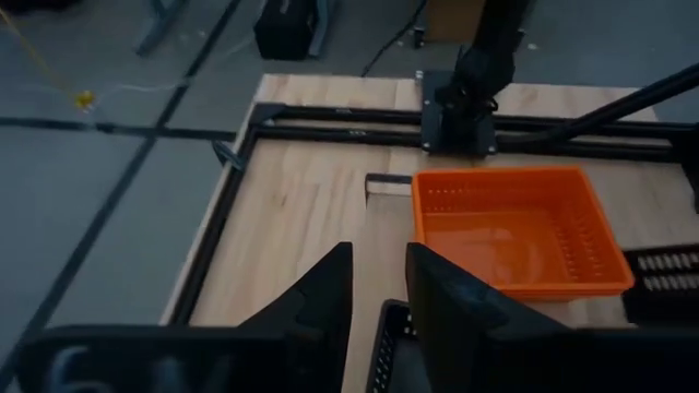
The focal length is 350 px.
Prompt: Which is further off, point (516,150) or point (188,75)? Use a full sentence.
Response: Of the pair point (516,150) and point (188,75), the one farther out is point (188,75).

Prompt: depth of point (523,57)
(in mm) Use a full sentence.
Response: Relative to the camera, point (523,57) sits at a depth of 2109 mm.

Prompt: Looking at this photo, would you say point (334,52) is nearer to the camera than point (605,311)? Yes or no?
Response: no

